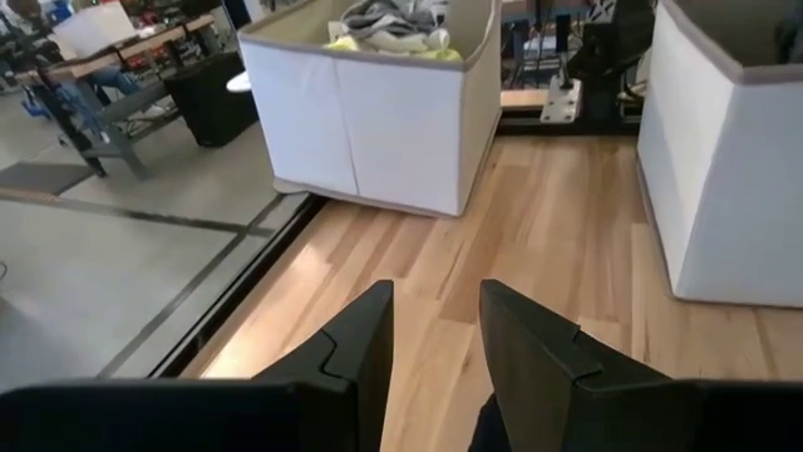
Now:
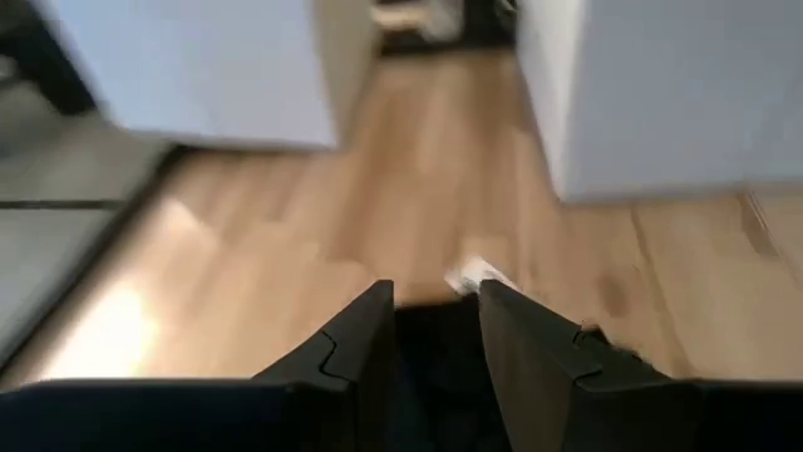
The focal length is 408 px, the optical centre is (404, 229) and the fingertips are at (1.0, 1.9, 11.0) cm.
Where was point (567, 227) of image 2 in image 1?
[683, 321]
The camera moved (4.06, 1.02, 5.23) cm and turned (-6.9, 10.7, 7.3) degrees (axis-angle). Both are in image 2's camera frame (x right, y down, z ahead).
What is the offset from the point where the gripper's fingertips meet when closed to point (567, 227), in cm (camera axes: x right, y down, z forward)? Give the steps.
In image 1: (683, 321)
Lens distortion: small, but the point shifts too little to triangulate reliably
Depth ≈ 33.9 cm
Right of the camera = (x − centre x) × depth / focal length = (567 − 404) × 33.9 / 408 = 13.5 cm
Down from the camera = (y − centre y) × depth / focal length = (227 − 229) × 33.9 / 408 = -0.2 cm
Offset = (right, down, depth) − fingertips = (13.5, -0.2, 33.9) − (1.0, 1.9, 11.0) = (12.5, -2.1, 22.9) cm
If I closed now, would that point be between the fingertips? no
